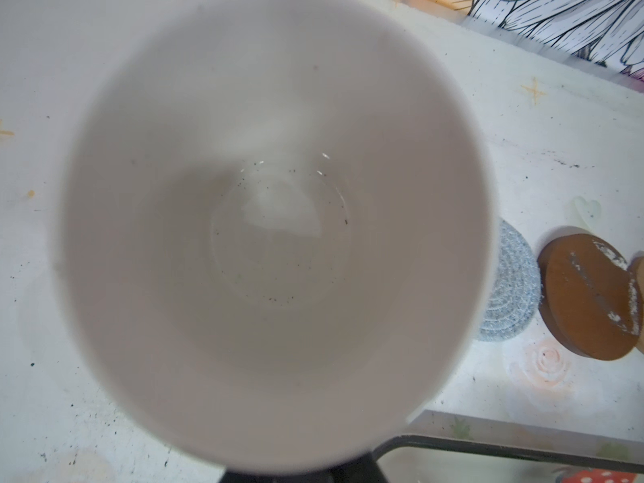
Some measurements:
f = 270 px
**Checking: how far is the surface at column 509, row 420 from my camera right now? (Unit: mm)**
246

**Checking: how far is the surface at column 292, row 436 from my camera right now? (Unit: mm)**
66

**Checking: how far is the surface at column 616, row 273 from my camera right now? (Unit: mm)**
287

